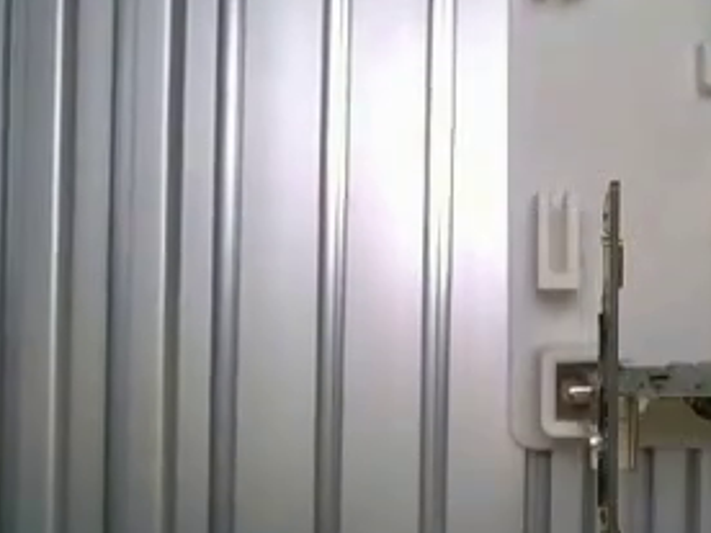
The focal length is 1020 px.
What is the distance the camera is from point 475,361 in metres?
0.381

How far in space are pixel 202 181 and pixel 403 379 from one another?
106 millimetres

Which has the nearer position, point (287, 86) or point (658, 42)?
point (658, 42)

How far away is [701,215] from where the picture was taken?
1.192ft

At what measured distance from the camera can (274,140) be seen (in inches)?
15.55

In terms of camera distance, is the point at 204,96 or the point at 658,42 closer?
the point at 658,42

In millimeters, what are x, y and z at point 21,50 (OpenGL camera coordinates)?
(-123, 81, -409)

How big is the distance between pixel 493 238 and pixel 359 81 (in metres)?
0.078

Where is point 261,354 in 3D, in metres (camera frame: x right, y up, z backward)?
(-0.034, -0.033, -0.390)

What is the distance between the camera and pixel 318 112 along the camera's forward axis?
39.4 centimetres

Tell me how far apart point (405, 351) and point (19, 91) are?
0.174 metres

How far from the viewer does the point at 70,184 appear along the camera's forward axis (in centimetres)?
40.5

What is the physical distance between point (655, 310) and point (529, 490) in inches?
3.29

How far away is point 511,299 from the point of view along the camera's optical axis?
376 millimetres

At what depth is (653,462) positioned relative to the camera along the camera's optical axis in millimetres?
374

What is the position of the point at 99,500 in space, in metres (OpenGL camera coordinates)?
(-0.093, -0.087, -0.392)

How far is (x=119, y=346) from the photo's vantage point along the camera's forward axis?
1.298ft

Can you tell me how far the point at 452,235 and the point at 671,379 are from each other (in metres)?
0.106

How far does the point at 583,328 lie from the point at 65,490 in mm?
200

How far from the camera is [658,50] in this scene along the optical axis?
14.55 inches
